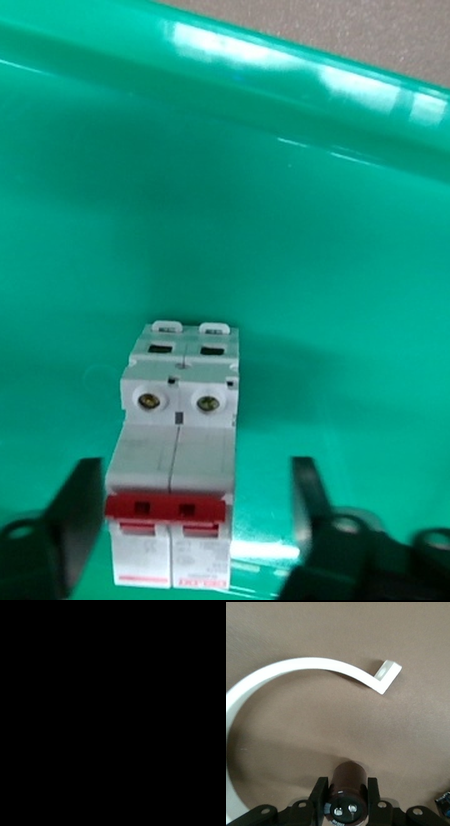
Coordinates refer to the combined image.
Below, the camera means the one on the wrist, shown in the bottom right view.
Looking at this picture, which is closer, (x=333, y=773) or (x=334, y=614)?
(x=334, y=614)

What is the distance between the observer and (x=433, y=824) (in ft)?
0.307

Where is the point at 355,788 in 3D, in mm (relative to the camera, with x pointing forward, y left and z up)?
(134, -12, -50)

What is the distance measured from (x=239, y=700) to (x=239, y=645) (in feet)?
0.139

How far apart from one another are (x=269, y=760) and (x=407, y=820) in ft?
0.388

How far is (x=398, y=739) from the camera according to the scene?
0.182 meters

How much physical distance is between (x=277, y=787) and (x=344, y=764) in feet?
0.202

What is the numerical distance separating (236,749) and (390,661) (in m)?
0.144

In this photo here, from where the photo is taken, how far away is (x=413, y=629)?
0.547 ft

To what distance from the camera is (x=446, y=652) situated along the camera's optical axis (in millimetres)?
173

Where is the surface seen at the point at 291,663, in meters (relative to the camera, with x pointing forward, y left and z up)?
(0.141, 0.030, 0.034)

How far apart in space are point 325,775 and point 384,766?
55mm

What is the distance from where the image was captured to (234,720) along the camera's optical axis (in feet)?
0.542

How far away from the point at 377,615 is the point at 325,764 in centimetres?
13.1

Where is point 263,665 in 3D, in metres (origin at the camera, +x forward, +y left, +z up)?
(0.162, 0.056, 0.036)

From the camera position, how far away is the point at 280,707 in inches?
6.59

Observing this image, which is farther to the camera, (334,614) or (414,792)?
(414,792)

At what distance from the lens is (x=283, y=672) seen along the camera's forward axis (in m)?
0.142

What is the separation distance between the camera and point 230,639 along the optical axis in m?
0.157

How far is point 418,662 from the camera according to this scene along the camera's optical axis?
0.563 ft

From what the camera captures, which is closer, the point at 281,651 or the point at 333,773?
the point at 281,651
